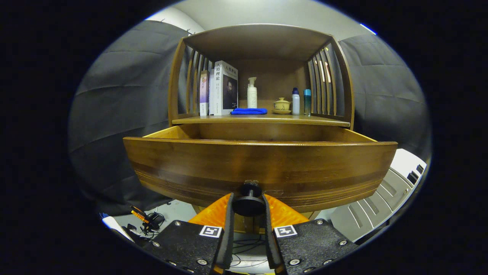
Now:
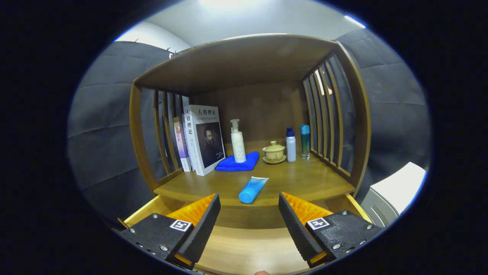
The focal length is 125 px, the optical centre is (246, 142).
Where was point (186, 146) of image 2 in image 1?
[208, 92]
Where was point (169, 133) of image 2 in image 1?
[195, 81]
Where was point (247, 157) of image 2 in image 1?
[258, 107]
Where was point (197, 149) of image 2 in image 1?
[220, 91]
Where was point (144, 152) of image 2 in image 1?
[175, 85]
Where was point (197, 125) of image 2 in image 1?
[224, 75]
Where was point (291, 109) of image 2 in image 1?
[296, 80]
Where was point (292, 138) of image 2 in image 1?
[297, 95]
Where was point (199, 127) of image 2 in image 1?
[225, 77]
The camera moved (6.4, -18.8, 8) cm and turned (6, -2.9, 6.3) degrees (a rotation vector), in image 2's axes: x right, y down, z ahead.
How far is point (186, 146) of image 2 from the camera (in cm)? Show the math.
Match in image 1: (208, 92)
Lens distortion: too large to triangulate
Depth by eye ≈ 42.9 cm
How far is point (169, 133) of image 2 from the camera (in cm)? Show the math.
Match in image 1: (195, 81)
Lens distortion: too large to triangulate
Depth by eye ≈ 39.0 cm
